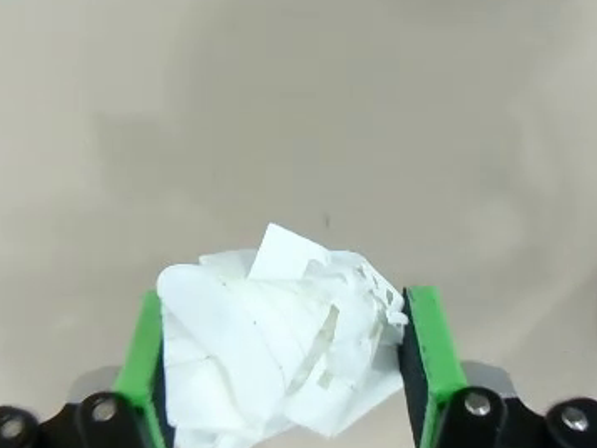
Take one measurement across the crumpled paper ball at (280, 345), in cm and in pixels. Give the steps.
Actual size ≈ 4.3 cm
Endpoints: (255, 252), (304, 429)
Size in the image = sqrt((304 - 255)^2 + (429 - 252)^2) = 184 px
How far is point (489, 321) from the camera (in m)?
0.242
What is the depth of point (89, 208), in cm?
21.0
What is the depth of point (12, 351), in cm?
23.9
